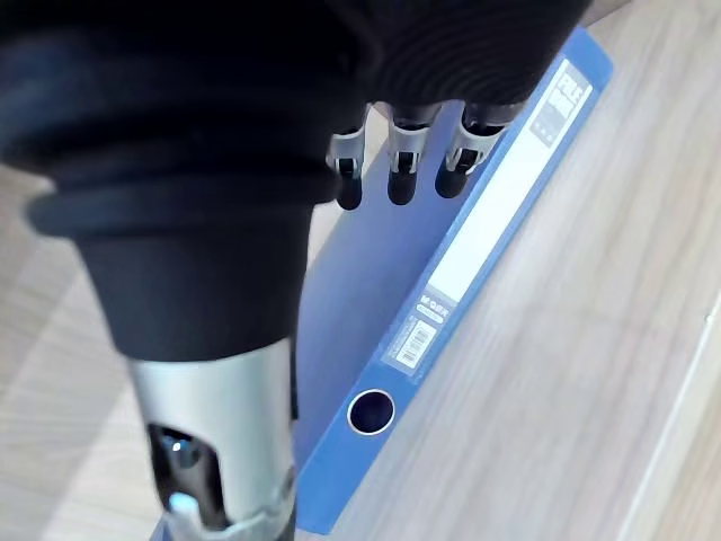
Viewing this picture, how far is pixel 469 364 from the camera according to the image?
208 millimetres

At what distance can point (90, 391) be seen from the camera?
339 millimetres

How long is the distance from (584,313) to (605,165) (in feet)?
0.296

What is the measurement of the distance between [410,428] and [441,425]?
2.5 cm

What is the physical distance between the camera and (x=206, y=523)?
7.4 centimetres

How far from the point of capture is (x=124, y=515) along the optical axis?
36.6 centimetres

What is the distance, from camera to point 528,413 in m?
0.162

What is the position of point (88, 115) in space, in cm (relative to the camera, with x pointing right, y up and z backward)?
(-3.4, 2.2, -4.4)

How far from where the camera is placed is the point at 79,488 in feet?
1.139

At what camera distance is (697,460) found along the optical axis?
0.126 metres

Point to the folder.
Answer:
(372,282)

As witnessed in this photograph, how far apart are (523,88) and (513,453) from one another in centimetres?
15.4

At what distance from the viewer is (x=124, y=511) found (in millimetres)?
366

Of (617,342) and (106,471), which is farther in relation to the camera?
(106,471)

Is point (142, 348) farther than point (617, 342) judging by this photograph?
No

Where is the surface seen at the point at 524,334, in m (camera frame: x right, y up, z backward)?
(0.095, -0.028, -0.184)

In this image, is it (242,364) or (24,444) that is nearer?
(242,364)

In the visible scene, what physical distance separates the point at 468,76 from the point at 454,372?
0.588 feet
